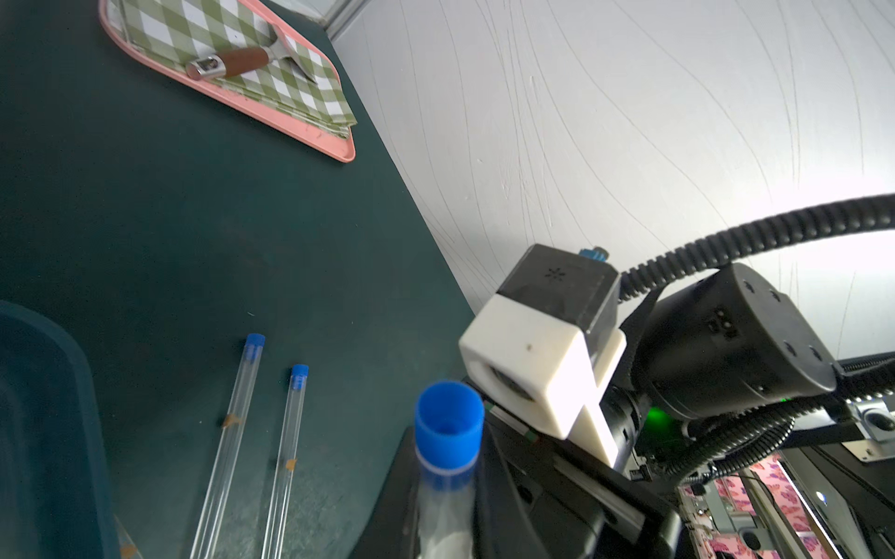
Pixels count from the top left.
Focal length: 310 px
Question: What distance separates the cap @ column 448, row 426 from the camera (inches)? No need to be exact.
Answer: approx. 3 inches

